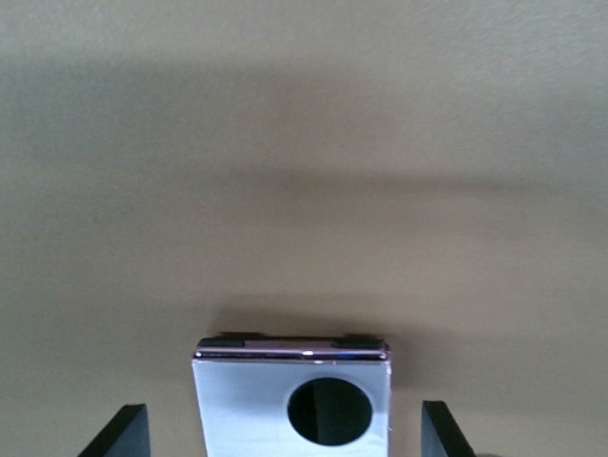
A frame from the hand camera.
The Euclidean distance from the surface at (x=267, y=348) to the lilac-white flip phone at (x=293, y=429) measures 34 millimetres.
The Euclidean distance from the surface at (x=304, y=449) to the surface at (x=346, y=446) measures 17 millimetres.
The Euclidean distance from the surface at (x=574, y=320) to the surface at (x=248, y=221) measures 123 millimetres.
